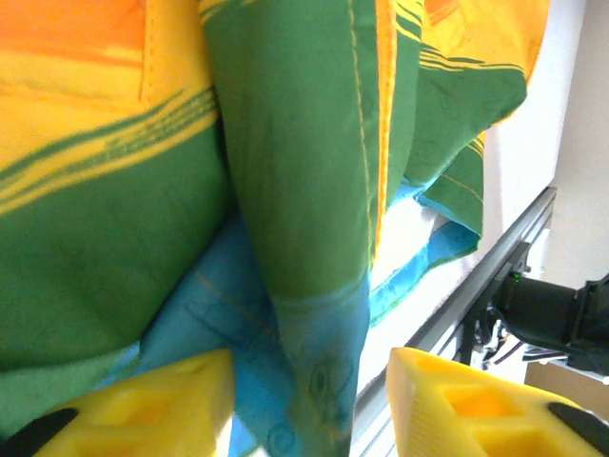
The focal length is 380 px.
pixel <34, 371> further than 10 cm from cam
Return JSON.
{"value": false}
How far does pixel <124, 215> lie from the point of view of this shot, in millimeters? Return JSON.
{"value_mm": 76}
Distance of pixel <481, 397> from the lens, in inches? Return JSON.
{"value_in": 2.8}
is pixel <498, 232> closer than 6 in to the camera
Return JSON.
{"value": false}
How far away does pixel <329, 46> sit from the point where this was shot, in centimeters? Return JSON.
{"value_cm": 7.3}
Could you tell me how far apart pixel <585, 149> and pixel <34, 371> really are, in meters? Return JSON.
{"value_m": 0.698}
